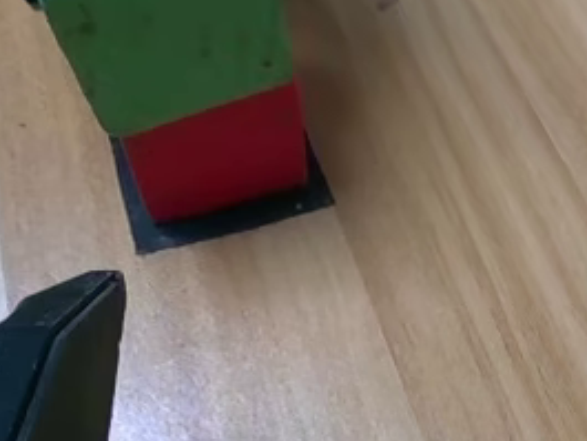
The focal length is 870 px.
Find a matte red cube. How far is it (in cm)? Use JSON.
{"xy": [240, 151], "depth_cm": 18.8}
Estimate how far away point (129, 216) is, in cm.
20.7
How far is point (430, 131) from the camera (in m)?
0.213
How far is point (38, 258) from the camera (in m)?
0.203
